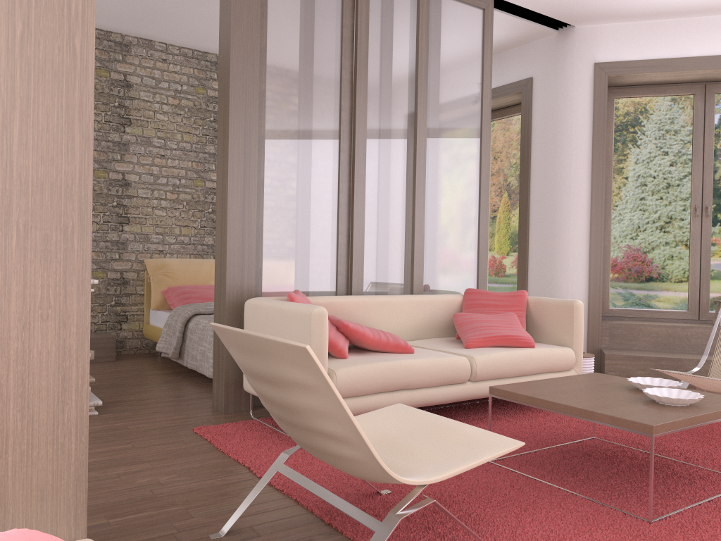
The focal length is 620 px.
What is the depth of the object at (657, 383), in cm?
305.5
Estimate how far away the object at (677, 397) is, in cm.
277.7
